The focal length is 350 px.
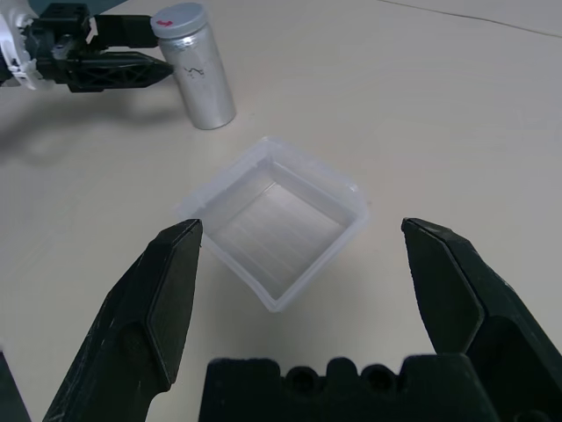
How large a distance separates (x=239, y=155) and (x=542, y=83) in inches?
11.97

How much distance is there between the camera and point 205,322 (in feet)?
0.798

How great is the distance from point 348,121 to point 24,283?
1.082 feet

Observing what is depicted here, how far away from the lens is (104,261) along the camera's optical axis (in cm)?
29.3

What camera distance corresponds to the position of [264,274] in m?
0.259

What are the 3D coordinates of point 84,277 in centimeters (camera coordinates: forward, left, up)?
(28.6, 15.8, -5.5)

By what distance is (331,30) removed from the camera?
1.572ft

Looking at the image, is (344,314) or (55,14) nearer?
(344,314)

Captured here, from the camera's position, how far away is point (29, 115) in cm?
48.2

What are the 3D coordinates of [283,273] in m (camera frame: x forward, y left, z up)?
(0.257, -0.005, -0.047)

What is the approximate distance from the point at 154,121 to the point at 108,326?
0.380 metres

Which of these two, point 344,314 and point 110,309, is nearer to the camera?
point 110,309

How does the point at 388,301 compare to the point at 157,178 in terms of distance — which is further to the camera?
the point at 157,178

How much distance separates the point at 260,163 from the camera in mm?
306

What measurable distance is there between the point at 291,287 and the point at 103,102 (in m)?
0.385

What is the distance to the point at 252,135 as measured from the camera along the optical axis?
36.6cm

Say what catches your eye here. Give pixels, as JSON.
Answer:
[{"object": "clear square plastic box", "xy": [274, 234]}]

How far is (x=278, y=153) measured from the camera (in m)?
0.308
